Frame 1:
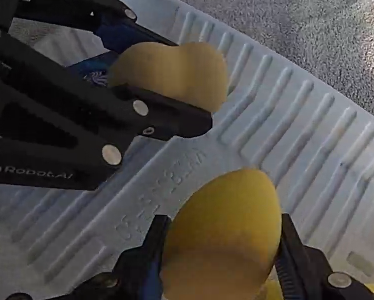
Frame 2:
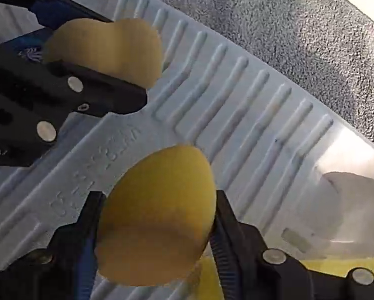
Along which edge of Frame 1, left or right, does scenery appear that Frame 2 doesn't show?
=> left
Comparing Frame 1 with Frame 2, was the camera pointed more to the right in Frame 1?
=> no
